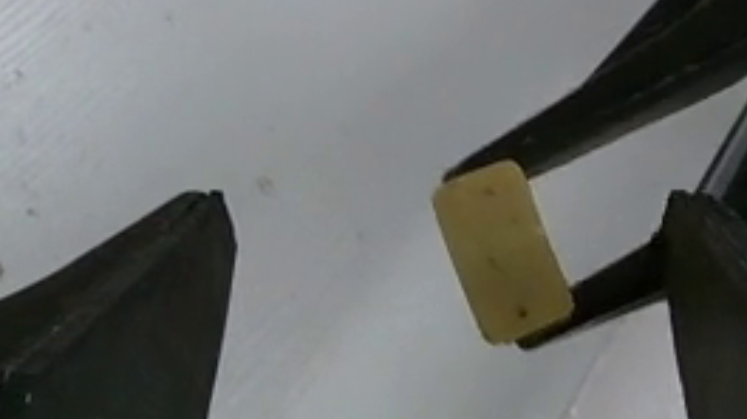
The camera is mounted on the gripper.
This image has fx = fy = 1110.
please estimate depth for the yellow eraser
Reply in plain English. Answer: The depth is 145 mm.
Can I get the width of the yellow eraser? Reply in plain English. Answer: I'd put it at 13 mm.
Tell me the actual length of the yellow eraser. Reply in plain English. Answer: It's about 22 mm long.
